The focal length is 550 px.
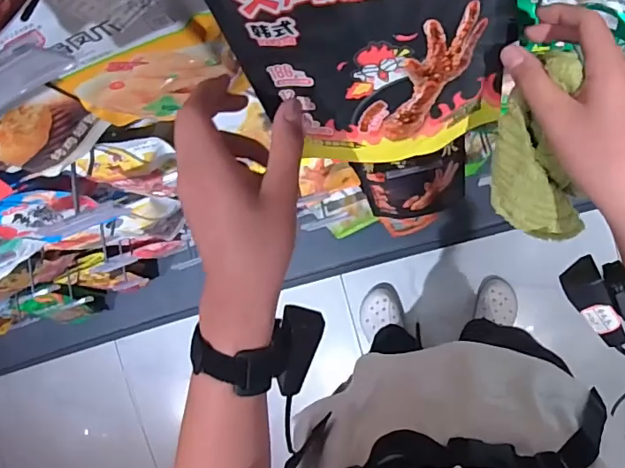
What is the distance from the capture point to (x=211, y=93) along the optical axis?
14.35 inches

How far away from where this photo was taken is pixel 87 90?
0.413 meters

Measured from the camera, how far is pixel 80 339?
1582 mm

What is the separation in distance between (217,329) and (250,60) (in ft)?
0.604

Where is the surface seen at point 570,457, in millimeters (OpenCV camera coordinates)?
(214, 189, 394)

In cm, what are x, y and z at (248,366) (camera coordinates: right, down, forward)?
(-4.7, 9.1, 37.1)

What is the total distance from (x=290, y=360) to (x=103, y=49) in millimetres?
275

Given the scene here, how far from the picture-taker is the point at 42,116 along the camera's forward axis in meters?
0.437

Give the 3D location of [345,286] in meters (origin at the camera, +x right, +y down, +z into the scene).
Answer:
(0.094, 0.149, 1.552)

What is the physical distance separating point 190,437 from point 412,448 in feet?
0.589

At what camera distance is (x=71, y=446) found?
166.6 centimetres

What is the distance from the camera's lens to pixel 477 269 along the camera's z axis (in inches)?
57.97

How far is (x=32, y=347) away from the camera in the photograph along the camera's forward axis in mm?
1622

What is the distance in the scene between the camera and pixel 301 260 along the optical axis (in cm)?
136.5

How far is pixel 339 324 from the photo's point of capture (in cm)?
154.5

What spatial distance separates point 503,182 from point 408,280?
1.106 metres
